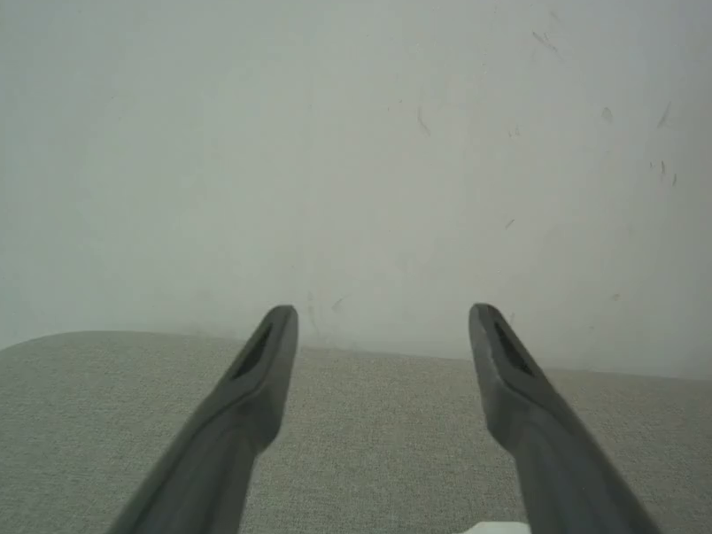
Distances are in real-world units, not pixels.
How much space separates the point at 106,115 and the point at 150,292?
22.1cm

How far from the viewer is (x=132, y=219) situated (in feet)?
1.842

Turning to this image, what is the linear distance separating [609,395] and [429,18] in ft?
1.355

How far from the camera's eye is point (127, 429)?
0.325m

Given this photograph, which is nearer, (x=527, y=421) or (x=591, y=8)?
(x=527, y=421)

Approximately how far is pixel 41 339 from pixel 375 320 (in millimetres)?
363

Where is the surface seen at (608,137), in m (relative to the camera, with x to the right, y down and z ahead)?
(0.280, -0.144, 0.458)

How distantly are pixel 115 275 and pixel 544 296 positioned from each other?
0.547 meters

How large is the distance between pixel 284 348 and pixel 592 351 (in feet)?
1.875

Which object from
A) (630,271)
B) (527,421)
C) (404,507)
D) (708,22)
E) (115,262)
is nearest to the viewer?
(527,421)

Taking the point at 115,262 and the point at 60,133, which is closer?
the point at 60,133

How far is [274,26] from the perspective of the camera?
1.516ft

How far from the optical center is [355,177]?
1.673 ft

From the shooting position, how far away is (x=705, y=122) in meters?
0.438

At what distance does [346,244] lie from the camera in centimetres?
54.2

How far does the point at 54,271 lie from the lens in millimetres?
600

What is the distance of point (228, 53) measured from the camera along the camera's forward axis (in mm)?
478

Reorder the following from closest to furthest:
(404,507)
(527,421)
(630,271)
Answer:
(527,421) < (404,507) < (630,271)

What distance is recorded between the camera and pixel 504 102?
0.459 m

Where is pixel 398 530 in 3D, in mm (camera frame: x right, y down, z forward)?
(24, 147, 246)

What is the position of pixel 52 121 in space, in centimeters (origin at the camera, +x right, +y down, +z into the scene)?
(-34.6, -16.7, 52.7)

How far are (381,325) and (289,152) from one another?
0.801 feet

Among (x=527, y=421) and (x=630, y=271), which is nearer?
(x=527, y=421)
